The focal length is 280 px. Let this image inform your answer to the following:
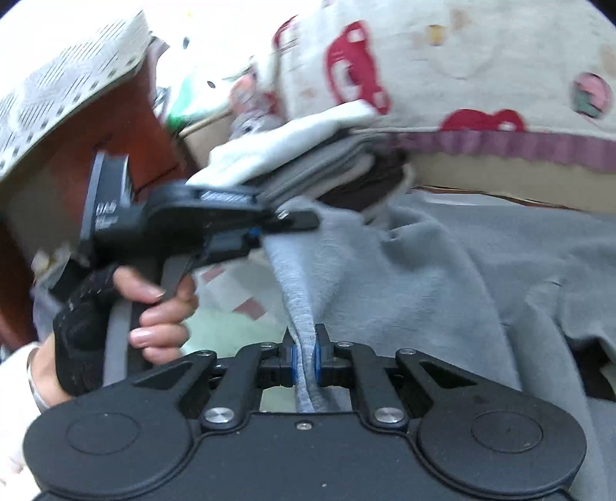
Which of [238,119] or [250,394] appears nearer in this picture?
[250,394]

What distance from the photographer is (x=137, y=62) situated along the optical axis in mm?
507

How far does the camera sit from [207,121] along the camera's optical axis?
3.071ft

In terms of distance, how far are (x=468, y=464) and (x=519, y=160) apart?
502 millimetres

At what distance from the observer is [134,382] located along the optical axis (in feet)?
0.22

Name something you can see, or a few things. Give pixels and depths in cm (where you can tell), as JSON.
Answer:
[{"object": "grey sweatshirt", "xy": [443, 277]}, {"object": "wooden cabinet", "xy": [76, 165], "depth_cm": 60.6}, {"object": "hem", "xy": [293, 284]}]

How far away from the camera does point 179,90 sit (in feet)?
2.88

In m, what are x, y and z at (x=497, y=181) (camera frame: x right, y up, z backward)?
(0.356, 0.156, -0.415)

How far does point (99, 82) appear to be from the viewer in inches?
19.45

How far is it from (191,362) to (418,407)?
7.1 centimetres

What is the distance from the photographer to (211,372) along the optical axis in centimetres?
8.5

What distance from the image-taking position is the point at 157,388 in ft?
0.24

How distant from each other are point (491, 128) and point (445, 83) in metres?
0.11

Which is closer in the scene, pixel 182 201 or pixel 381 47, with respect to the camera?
pixel 182 201

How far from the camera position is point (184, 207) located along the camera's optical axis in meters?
0.17

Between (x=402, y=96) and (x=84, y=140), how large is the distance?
2.679 feet

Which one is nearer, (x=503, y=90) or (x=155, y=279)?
(x=155, y=279)

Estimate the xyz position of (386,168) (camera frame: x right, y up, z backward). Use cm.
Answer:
(17.3, 19.9, -53.6)
